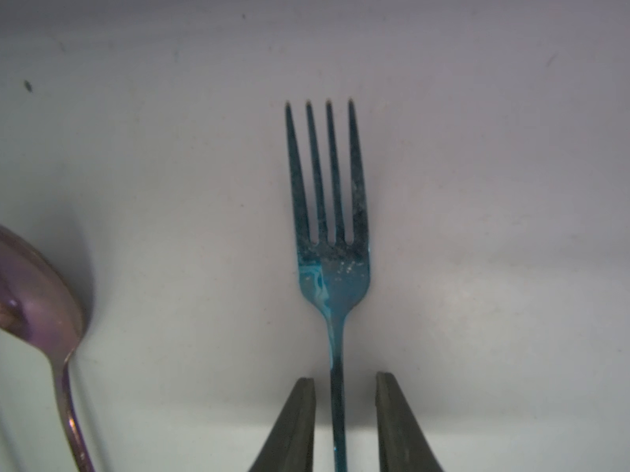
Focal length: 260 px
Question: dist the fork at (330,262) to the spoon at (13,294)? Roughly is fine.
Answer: ~10 centimetres.

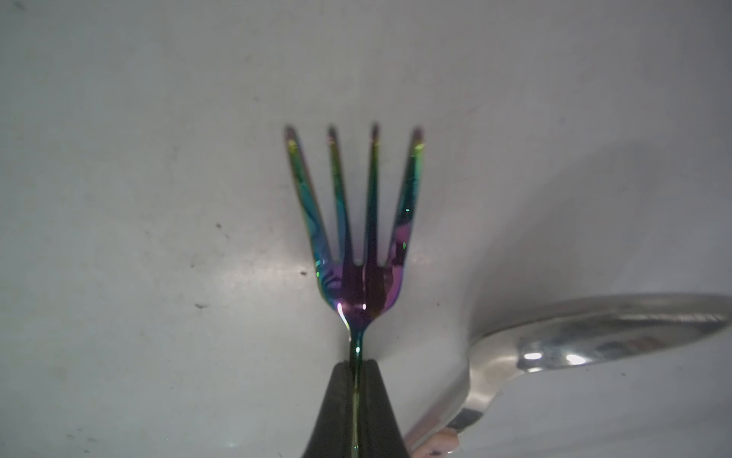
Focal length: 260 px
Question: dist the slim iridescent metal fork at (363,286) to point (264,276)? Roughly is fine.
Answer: ~3 centimetres.

